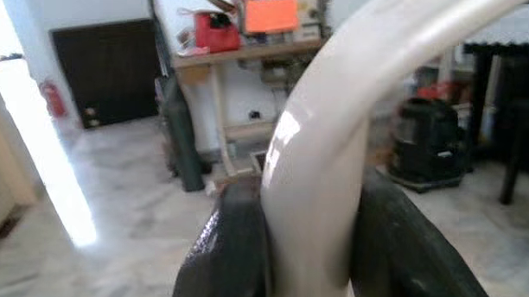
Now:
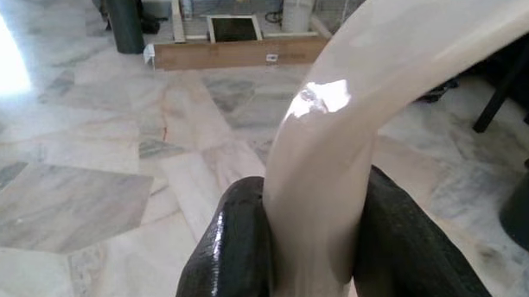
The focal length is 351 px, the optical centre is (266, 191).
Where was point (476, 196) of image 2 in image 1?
[523, 258]
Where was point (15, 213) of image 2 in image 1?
out of view
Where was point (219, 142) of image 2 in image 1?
hidden
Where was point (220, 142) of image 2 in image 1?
hidden
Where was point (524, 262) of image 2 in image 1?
out of view
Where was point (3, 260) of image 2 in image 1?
out of view
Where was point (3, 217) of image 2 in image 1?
out of view
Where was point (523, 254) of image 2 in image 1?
out of view
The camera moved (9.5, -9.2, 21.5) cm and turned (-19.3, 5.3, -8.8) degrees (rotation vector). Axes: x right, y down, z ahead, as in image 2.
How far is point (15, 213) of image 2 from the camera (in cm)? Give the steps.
Same point in image 1: out of view, so can't triangulate
Depth by eye ≈ 97.1 cm
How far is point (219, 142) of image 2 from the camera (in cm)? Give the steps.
Same point in image 1: hidden, so can't triangulate
Depth by eye ≈ 124.1 cm
